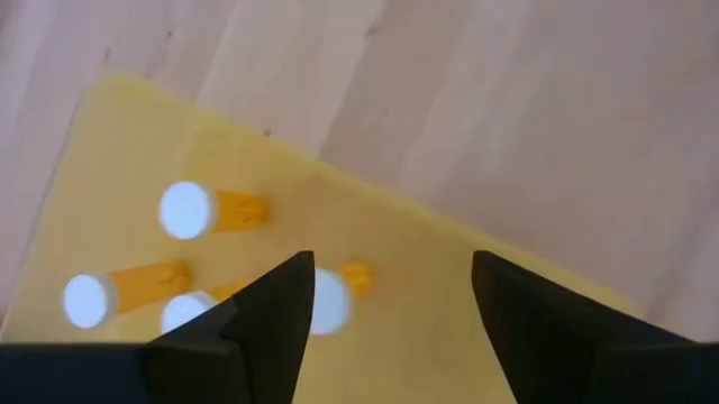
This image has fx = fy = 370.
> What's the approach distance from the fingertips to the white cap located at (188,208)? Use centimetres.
about 5.4 centimetres
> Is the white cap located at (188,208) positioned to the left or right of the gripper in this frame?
left
